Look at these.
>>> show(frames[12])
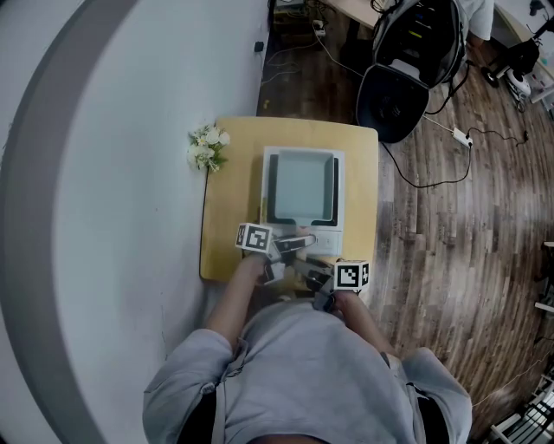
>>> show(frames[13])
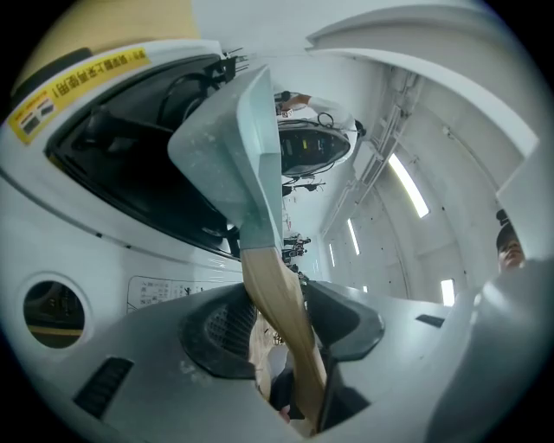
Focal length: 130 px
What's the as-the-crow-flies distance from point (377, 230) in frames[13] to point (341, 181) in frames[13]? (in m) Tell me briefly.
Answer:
Close to 1.97 m.
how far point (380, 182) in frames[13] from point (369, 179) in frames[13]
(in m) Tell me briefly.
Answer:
Somewhere around 0.39 m.
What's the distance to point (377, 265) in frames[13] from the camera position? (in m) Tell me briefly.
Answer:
Close to 3.49 m.
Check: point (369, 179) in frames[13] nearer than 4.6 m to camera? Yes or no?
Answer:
Yes
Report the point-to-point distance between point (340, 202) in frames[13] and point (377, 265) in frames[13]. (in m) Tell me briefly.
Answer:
Close to 2.51 m.
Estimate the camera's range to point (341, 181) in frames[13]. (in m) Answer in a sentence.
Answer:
That's 4.02 m.
